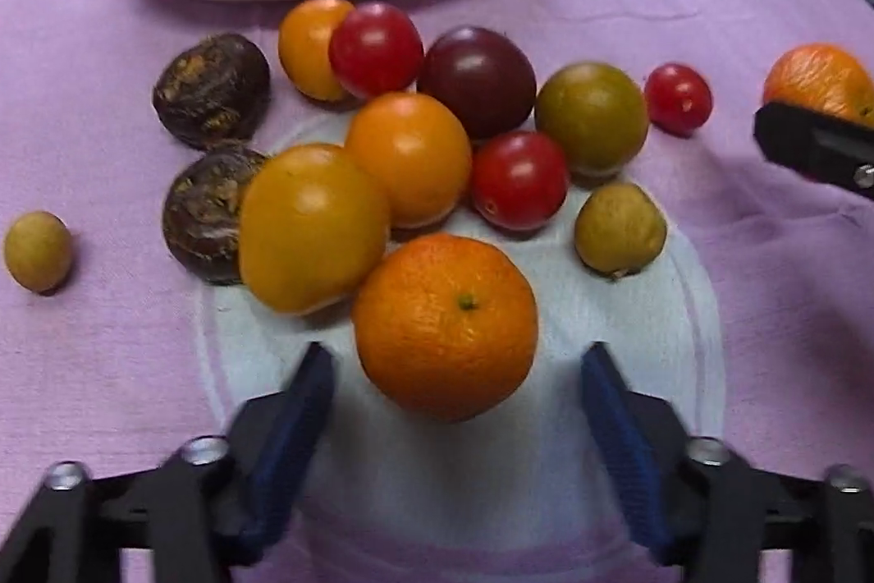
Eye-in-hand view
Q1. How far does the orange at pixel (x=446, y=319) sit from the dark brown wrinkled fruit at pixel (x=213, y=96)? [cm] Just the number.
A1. 11.0

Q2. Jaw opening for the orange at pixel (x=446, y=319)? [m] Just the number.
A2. 0.041

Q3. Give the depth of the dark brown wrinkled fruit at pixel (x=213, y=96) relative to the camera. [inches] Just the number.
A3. 5.9

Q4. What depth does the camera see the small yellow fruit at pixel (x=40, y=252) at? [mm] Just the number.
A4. 114

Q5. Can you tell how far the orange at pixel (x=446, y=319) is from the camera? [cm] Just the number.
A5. 10.4

